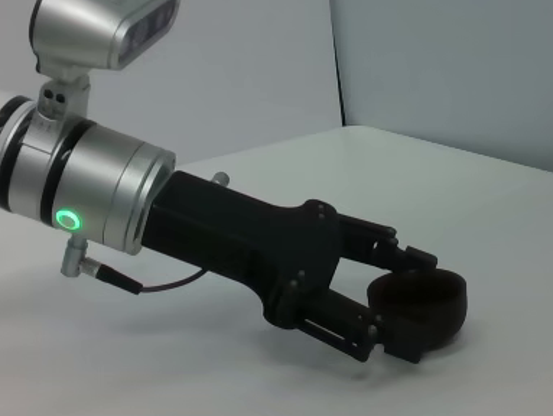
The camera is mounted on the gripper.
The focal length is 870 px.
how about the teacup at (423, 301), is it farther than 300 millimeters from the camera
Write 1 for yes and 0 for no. 1
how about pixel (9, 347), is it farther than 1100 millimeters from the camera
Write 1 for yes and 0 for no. 0
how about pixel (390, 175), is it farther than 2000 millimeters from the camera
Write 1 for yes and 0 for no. 0
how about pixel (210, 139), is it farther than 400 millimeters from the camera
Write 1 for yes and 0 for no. 1
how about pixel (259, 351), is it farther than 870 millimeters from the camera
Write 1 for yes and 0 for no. 0
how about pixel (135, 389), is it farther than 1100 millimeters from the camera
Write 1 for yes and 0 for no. 0
